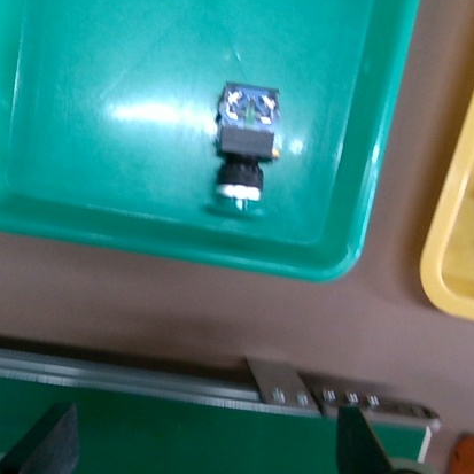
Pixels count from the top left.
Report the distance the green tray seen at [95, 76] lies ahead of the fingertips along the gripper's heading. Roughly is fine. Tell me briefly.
It's 13 cm.
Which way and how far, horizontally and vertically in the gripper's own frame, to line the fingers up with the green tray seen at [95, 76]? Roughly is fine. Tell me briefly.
Go 8 cm left and 16 cm up.
